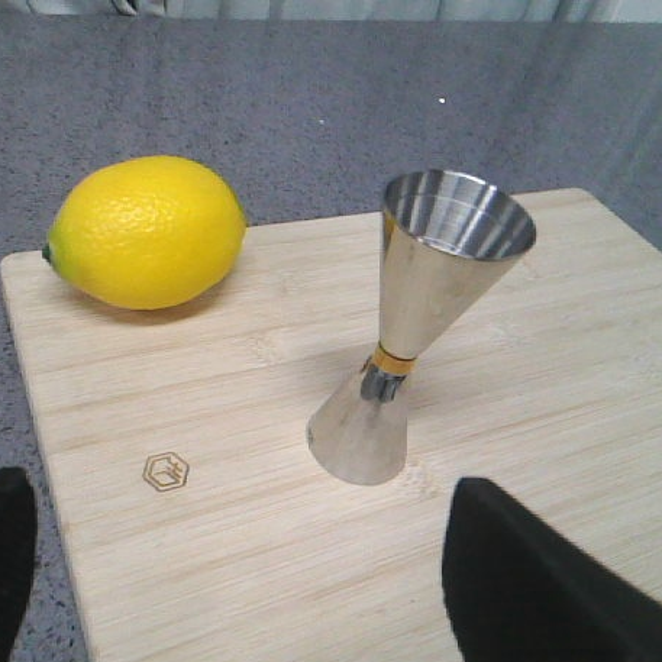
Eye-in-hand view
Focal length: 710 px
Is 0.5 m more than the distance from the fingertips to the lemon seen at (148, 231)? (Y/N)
Y
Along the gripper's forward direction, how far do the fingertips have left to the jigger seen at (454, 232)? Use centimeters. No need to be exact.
around 13 cm
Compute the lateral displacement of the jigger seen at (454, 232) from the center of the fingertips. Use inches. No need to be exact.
right: 3 in
